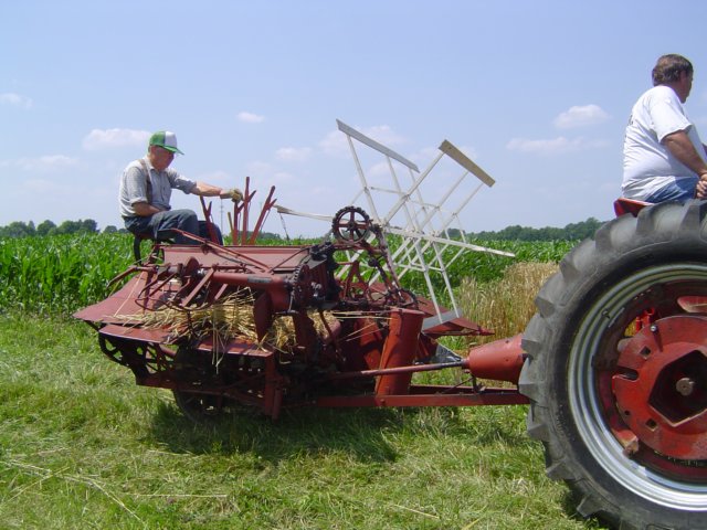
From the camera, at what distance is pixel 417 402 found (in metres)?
3.85

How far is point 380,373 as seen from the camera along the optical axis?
3.95m

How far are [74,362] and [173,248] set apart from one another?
2582mm

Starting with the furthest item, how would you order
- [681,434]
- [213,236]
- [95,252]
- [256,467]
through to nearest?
[95,252] → [213,236] → [256,467] → [681,434]

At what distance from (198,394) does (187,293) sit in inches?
34.5

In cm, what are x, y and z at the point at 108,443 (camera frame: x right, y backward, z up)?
(-159, -417, -116)

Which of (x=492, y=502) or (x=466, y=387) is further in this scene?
(x=466, y=387)

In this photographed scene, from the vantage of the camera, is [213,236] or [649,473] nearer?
[649,473]

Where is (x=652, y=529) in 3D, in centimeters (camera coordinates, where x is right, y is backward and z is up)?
(118, -254, -105)

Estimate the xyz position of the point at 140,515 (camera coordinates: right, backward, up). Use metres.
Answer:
(-1.05, -3.16, -1.23)

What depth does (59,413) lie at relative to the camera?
468 centimetres

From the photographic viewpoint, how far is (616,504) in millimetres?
2646

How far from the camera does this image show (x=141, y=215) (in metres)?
5.41

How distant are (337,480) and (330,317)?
4.74 feet

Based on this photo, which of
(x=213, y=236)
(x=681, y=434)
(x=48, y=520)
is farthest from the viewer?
(x=213, y=236)

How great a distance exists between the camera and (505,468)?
3512 millimetres

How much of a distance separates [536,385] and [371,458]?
1338mm

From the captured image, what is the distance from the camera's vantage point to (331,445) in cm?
398

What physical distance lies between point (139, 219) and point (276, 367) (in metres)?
2.21

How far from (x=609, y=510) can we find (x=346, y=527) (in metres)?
1.17

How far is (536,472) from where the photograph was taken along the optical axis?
3453mm

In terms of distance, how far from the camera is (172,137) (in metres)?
5.59

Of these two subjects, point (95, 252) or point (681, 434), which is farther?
point (95, 252)
